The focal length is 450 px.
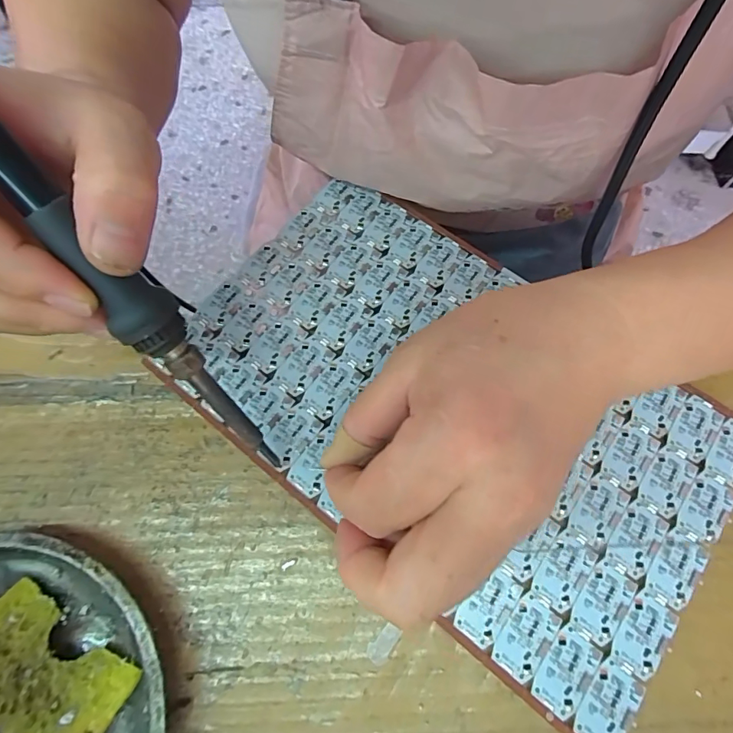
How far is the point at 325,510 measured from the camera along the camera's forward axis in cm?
20.1

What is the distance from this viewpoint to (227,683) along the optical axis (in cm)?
18.5

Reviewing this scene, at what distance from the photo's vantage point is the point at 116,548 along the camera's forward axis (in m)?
0.202

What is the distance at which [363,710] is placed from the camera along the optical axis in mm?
182

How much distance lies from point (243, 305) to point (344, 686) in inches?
6.82

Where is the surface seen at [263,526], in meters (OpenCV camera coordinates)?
(-0.045, 0.070, 0.204)

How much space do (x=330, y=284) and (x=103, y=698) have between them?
19.1cm

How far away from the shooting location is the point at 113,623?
188mm

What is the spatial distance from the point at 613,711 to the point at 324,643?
112 mm

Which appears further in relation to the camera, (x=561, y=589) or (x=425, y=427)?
(x=561, y=589)

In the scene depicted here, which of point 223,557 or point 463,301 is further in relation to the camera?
point 463,301

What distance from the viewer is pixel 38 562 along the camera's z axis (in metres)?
0.191

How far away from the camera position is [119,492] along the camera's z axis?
20.9cm

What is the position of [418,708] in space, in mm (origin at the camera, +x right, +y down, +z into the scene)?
(20, 132, 183)

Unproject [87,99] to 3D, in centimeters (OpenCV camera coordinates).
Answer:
(-8.9, -8.6, 14.2)

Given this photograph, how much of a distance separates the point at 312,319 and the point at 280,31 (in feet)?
0.423

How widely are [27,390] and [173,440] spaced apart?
0.255 feet

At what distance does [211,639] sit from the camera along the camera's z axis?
0.191m

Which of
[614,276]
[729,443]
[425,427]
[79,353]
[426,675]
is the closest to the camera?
[425,427]

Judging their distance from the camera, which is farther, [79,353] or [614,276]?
[79,353]

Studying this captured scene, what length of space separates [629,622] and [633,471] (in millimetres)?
61

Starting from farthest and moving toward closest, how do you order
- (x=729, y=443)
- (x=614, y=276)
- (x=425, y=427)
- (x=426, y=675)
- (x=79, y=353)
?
1. (x=79, y=353)
2. (x=729, y=443)
3. (x=426, y=675)
4. (x=614, y=276)
5. (x=425, y=427)

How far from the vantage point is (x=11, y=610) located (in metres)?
0.178
